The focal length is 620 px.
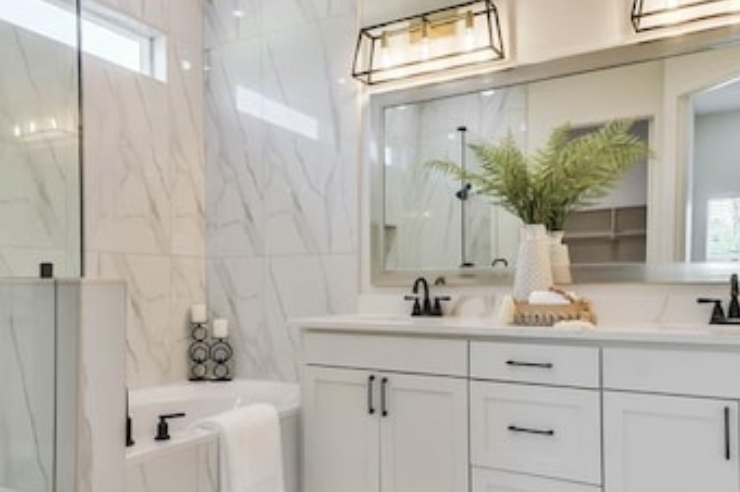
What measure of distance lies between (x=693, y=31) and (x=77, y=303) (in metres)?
2.27

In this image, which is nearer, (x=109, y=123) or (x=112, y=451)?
(x=112, y=451)

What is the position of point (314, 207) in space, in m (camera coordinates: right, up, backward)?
(-0.28, 0.18, -3.09)

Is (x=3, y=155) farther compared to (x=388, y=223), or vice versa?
(x=388, y=223)

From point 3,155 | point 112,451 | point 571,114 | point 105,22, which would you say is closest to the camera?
point 112,451

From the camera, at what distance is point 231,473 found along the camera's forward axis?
213cm

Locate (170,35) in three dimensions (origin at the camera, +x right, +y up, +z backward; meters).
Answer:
(-1.03, 1.07, -3.28)

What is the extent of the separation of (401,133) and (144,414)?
1709 mm

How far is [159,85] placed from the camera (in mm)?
3192

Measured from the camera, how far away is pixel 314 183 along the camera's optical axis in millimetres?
3108

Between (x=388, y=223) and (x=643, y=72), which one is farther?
(x=388, y=223)

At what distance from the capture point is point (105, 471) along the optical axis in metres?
1.62

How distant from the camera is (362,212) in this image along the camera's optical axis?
299cm

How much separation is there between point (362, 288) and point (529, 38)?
131 cm

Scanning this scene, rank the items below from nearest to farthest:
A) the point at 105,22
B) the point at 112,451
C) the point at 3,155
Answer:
the point at 112,451 < the point at 3,155 < the point at 105,22

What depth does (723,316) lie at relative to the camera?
215 cm

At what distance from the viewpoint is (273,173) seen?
322 centimetres

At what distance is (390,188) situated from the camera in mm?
2952

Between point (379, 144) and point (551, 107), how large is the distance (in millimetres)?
794

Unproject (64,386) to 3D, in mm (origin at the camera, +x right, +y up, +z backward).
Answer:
(-802, -371, -1586)

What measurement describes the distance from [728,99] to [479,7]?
107 centimetres

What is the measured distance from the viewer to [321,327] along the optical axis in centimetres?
247

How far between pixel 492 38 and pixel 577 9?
1.13 feet
